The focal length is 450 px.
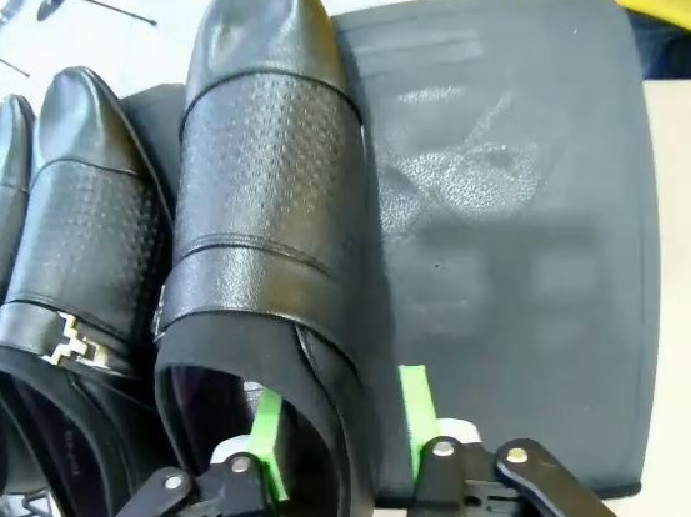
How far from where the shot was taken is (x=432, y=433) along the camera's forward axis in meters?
0.120

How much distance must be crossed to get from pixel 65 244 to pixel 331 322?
0.134 metres

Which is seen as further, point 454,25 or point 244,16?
point 454,25

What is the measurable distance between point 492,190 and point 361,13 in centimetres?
10.3

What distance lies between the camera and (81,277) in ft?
0.587

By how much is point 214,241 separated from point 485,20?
0.150 meters

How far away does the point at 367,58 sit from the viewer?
0.195 meters

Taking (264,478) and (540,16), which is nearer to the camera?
(264,478)

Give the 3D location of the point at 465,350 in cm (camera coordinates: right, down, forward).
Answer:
(5.5, 4.1, 19.9)

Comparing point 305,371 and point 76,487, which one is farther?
point 76,487

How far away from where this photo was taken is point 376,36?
0.631ft

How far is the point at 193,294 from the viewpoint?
132 mm

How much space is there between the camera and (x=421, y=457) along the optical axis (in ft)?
0.363

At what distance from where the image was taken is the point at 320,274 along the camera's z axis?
0.141m

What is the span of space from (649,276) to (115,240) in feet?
0.795

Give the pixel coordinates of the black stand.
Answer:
(512, 214)

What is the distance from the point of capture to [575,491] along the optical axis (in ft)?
0.285

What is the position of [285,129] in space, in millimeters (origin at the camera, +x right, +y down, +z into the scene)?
(-21, -46, 155)
